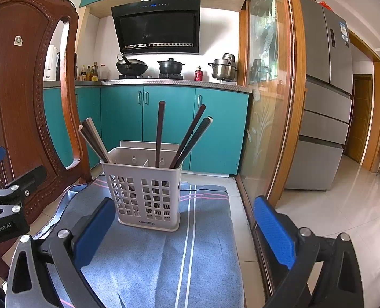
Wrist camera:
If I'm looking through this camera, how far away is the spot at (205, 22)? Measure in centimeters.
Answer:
141.3 centimeters from the camera.
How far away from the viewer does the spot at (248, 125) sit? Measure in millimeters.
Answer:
Around 1281 millimeters.
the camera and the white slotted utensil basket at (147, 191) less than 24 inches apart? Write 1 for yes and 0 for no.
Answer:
1
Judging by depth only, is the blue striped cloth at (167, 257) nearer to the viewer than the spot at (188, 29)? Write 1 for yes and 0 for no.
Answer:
1
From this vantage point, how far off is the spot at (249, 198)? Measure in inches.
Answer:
It's roughly 42.1 inches from the lens.
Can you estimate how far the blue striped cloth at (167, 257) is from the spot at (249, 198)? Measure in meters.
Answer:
It comes to 0.948 meters.
